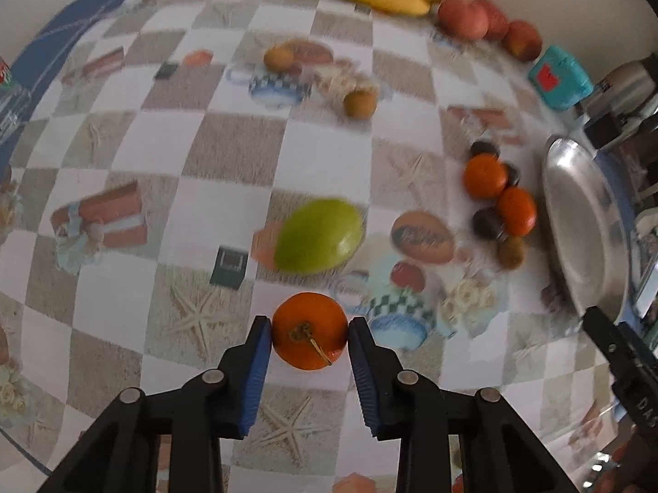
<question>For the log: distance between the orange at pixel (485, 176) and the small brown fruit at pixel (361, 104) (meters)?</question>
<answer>0.112 meters</answer>
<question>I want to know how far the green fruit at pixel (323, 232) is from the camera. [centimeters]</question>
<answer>14.7 centimeters</answer>
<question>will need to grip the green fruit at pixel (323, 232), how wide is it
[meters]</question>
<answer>0.047 meters</answer>
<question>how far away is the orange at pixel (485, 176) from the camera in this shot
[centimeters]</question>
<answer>18.1 centimeters</answer>
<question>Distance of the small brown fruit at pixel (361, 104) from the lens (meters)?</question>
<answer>0.191 meters</answer>
